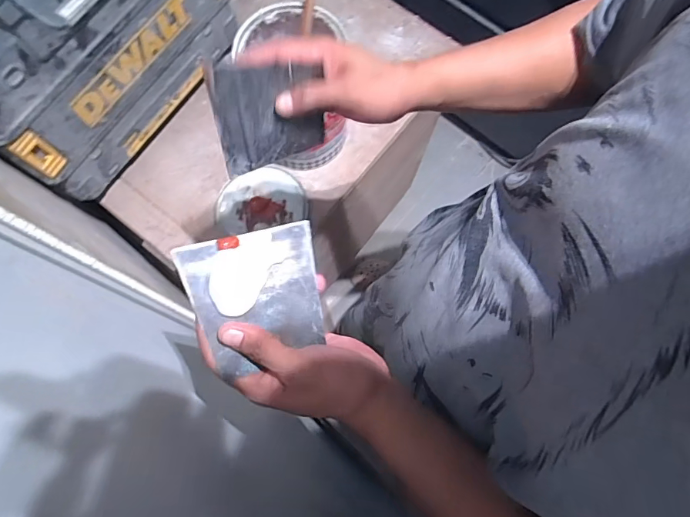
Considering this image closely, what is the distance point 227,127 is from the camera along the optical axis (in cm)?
38.6

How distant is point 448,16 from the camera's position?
1.250 m

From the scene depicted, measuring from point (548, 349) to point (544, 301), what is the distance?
35 millimetres

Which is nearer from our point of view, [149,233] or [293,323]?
[293,323]

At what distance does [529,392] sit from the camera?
0.290 m

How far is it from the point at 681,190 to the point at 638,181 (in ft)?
0.080

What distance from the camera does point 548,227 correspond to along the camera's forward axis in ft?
0.989

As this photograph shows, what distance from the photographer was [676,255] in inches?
8.41

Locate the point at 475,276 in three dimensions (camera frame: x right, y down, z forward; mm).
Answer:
(108, 15, 360)

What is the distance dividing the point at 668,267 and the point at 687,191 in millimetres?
38

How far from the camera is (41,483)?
17.3 centimetres

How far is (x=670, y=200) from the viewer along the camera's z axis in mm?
220

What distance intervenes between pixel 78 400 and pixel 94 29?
1.680 feet

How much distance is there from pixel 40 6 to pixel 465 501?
693mm

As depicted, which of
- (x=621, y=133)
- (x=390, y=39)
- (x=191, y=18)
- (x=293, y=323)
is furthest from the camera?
(x=390, y=39)

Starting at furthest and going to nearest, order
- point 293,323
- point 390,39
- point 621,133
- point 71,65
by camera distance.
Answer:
point 390,39 > point 71,65 > point 293,323 > point 621,133

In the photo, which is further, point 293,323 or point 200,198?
point 200,198

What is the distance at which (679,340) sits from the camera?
20.4 cm

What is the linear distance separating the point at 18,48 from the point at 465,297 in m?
0.551

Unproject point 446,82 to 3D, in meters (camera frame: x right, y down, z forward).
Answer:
(0.093, -0.161, 0.397)

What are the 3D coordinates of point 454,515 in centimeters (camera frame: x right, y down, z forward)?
(8.2, 19.1, 32.2)

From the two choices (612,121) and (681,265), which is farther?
(612,121)

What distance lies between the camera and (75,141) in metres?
0.626
